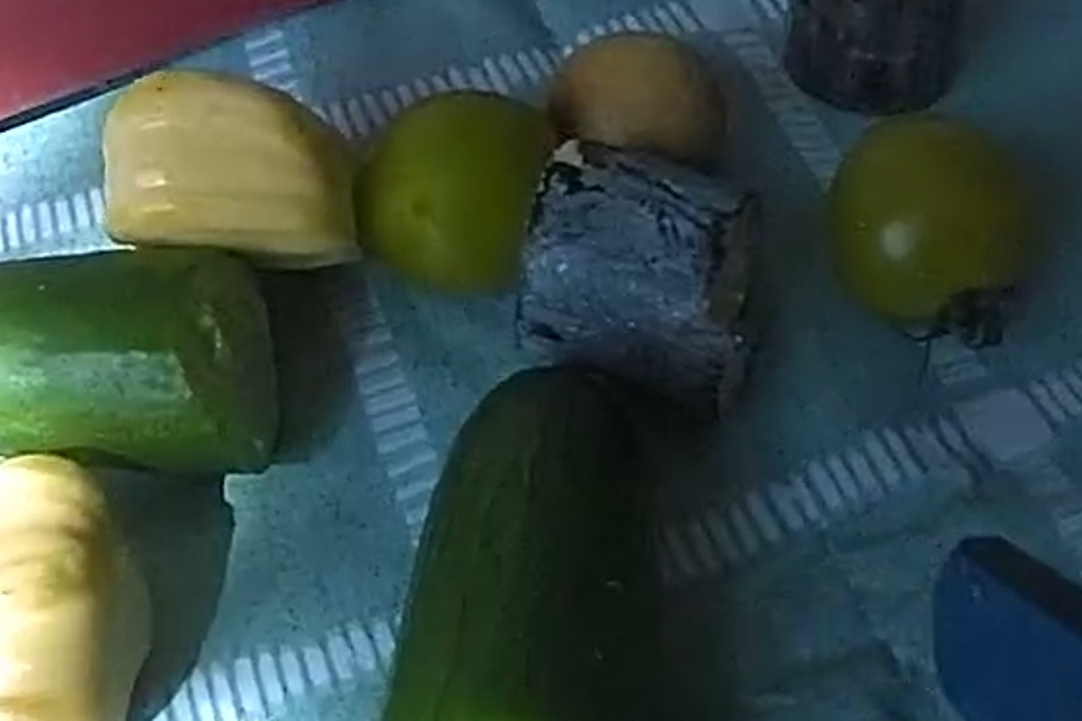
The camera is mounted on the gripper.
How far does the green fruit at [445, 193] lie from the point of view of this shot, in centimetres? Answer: 22.3
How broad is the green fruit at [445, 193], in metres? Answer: 0.027
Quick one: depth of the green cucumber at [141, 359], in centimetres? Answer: 20.5
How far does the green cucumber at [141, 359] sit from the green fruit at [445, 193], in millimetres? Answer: 53
